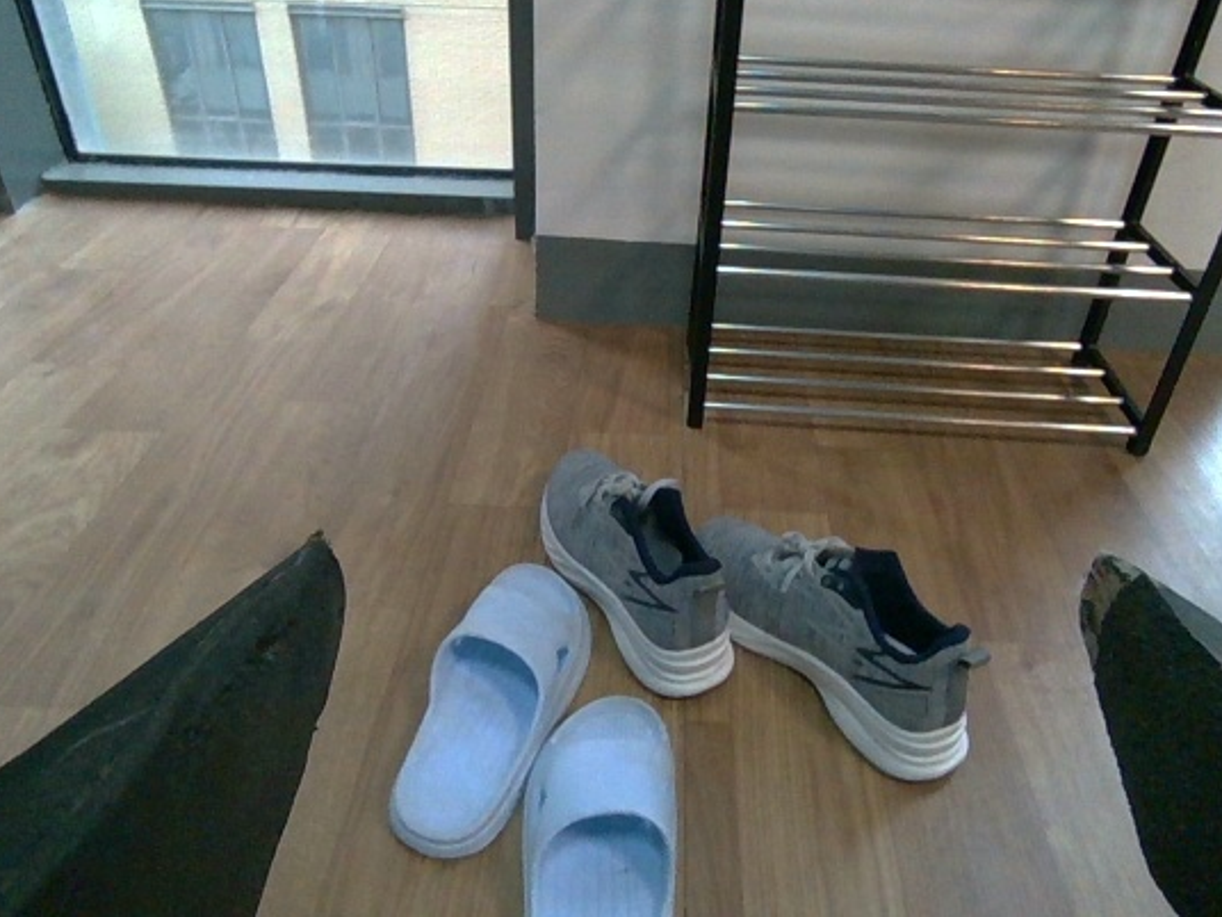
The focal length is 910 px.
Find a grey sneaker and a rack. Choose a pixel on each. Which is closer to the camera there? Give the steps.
Grey sneaker: pixel (621, 541), depth ≈ 73.3 cm
Rack: pixel (753, 370), depth ≈ 111.3 cm
Depths: 73.3 < 111.3
Closer to the camera: grey sneaker
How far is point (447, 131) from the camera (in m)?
1.696
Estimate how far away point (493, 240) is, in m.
1.457
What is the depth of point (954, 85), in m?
0.961
